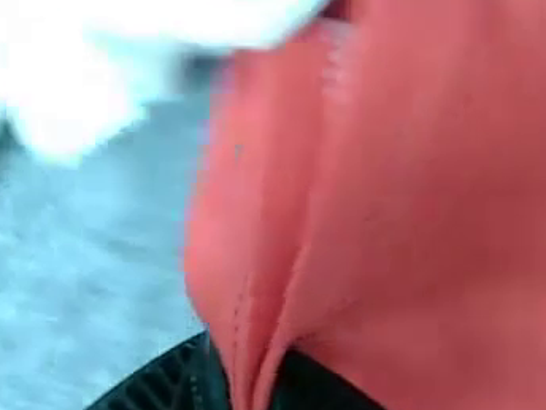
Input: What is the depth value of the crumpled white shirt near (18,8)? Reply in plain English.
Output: The distance from the camera to the crumpled white shirt near (18,8) is 11 centimetres.
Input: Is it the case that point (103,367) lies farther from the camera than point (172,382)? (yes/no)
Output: Yes
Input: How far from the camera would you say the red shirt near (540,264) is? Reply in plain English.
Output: Looking through the camera, the red shirt near (540,264) is about 13 centimetres away.
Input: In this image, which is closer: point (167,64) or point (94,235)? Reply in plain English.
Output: Of point (167,64) and point (94,235), nearest the camera position is point (167,64).
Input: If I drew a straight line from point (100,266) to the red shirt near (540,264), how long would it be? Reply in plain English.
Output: The Euclidean distance from point (100,266) to the red shirt near (540,264) measures 8 centimetres.
